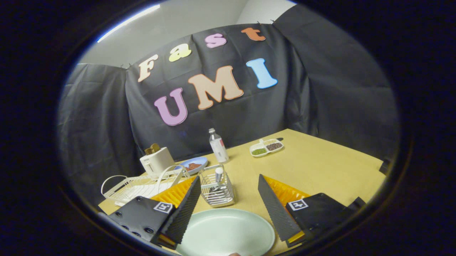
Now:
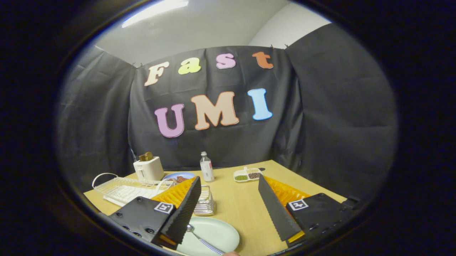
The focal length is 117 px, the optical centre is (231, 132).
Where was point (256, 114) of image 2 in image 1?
[260, 83]
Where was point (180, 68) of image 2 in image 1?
[171, 56]
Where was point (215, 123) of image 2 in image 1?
[219, 99]
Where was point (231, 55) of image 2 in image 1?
[220, 34]
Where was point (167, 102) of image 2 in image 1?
[165, 91]
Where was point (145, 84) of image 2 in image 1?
[138, 80]
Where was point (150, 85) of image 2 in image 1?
[144, 79]
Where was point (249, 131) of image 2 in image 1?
[256, 101]
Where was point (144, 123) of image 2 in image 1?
[145, 117]
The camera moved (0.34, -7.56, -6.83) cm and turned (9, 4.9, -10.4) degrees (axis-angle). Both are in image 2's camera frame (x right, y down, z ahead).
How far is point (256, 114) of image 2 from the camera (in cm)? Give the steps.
In image 1: (260, 83)
Lens distortion: too large to triangulate
Depth by eye ≈ 89.0 cm
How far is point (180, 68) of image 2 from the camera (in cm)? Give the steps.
In image 1: (171, 56)
Lens distortion: too large to triangulate
Depth by eye ≈ 92.7 cm
